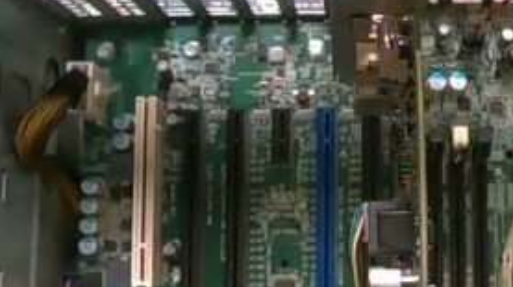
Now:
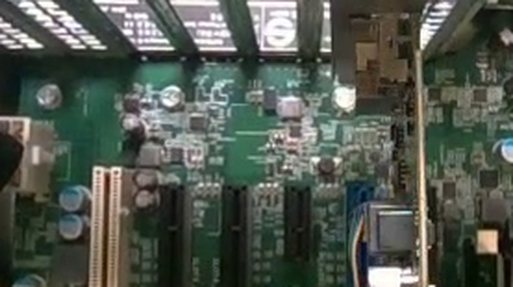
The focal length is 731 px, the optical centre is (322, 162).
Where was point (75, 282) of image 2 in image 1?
[124, 181]
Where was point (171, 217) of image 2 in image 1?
[191, 132]
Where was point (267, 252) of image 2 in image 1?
[261, 159]
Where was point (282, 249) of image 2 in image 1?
[271, 156]
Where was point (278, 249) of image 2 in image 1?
[268, 157]
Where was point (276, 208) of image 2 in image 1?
[267, 127]
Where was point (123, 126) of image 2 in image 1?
[157, 69]
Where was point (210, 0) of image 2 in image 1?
out of view
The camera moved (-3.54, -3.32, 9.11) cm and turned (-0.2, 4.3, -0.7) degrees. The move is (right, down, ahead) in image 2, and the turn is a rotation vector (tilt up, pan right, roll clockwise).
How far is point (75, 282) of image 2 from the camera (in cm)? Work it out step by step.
Same point in image 1: (124, 181)
Lens distortion: small
Corrected for the turn = (124, 181) rotated by (0.2, -4.3, 0.7) degrees = (64, 176)
Parallax in y = 176 - 282 = -106 px
Pixels from centre = 176 - 162 = 14 px
Depth = (focal length * move down - pixels from centre * move ahead) / parallax = (731 * (-3.32) - 14 * 9.11) / (-106) = (-2426.92 - 127.54) / (-106) = -2554.46 / (-106) = 24.1 cm
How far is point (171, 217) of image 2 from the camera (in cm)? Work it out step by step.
Same point in image 1: (191, 132)
Lens distortion: small
Corrected for the turn = (191, 132) rotated by (0.2, -4.3, 0.7) degrees = (134, 127)
Parallax in y = 127 - 217 = -90 px
Pixels from centre = 127 - 162 = -35 px
Depth = (focal length * move down - pixels from centre * move ahead) / parallax = (731 * (-3.32) - (-35) * 9.11) / (-90) = (-2426.92 - (-318.85)) / (-90) = -2108.07 / (-90) = 23.4 cm
